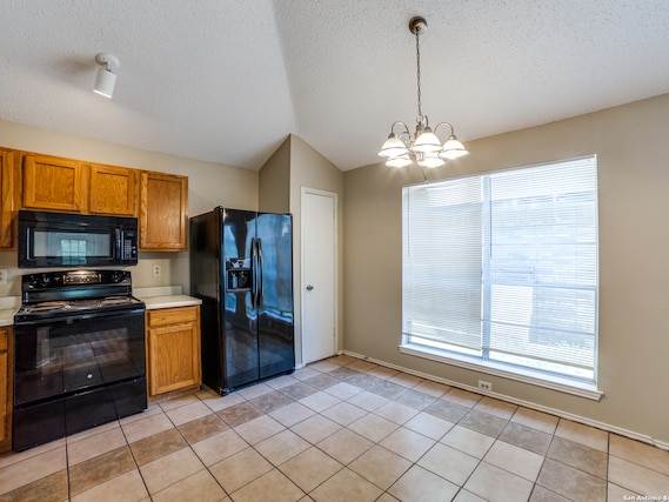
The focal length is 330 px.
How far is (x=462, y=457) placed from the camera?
7.49ft

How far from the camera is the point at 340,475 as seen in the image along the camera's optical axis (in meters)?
2.15

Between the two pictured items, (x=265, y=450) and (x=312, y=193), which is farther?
(x=312, y=193)

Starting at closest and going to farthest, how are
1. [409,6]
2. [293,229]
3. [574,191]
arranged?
[409,6]
[574,191]
[293,229]

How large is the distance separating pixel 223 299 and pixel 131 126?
185 centimetres

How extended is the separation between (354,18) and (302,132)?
5.14 feet

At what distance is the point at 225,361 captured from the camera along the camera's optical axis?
3301 mm

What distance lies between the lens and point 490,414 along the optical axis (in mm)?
2848

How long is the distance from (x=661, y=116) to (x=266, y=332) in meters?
3.82

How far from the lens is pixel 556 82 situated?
243 cm

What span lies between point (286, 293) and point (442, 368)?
6.18 ft

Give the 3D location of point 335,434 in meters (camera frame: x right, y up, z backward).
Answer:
(0.01, -1.43, -2.61)

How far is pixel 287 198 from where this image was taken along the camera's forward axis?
12.8 feet

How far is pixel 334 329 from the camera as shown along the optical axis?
443cm

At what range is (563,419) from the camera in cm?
273

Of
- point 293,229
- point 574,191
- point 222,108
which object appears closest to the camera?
point 574,191

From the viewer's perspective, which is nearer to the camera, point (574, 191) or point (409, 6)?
point (409, 6)

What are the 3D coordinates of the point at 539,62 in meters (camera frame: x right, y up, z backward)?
(1.47, 1.35, -2.33)

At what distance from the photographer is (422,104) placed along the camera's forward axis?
298 centimetres

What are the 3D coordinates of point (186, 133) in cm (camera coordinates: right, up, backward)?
(-150, 120, -346)

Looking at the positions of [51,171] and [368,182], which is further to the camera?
[368,182]

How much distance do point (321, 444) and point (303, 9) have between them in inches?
123

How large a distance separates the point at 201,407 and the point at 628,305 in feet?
12.0
